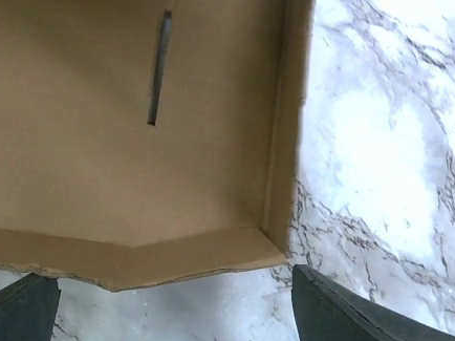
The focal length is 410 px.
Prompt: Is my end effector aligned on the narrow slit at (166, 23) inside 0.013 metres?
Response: no

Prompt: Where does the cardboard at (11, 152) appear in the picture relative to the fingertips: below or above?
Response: above

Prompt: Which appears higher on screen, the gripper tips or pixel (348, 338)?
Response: the gripper tips

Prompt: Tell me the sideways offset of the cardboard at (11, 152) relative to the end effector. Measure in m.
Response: 0.080 to the left

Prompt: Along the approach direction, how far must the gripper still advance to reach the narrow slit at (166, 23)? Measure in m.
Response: 0.136

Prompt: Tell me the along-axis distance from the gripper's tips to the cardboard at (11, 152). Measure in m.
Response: 0.069

